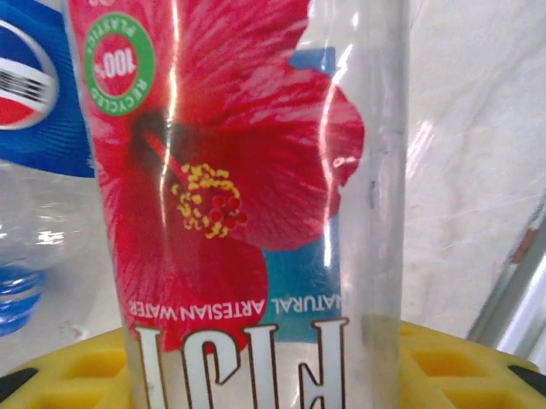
- How much distance separates the camera from the point at (516, 206)? (Unit: inches) A rough figure will do.
- Around 6 in
- Tell me the distance between the point at (531, 216) and the point at (19, 74). (Unit: inches) A rough figure will do.
- Around 8 in
- does the camera sit more than 8 in from the point at (69, 283)
Reply YES or NO.
- NO
- Order the point at (449, 85) and the point at (260, 213) by distance to the camera: which is closest?
- The point at (260, 213)
- From where the camera sits, does the point at (19, 74) lie nearer than the point at (73, 198)? Reply YES or NO.
- YES
- The point at (531, 216) — depth? (Unit: inches) A rough figure will do.
- Around 6 in
